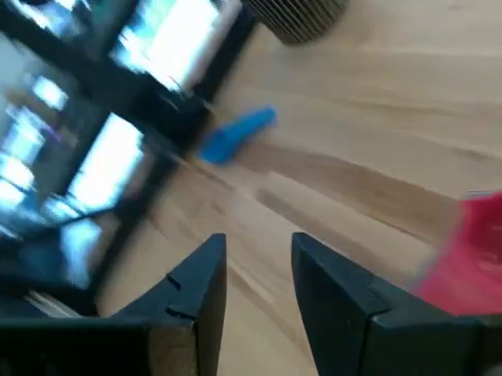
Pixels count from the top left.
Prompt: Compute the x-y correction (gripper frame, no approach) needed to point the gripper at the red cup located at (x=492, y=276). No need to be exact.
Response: The in-plane displacement from the gripper axis to the red cup located at (x=492, y=276) amounts to 14 cm right and 6 cm down.

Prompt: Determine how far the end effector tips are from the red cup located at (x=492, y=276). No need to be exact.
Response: The gap from the gripper tips to the red cup located at (x=492, y=276) is around 16 cm.

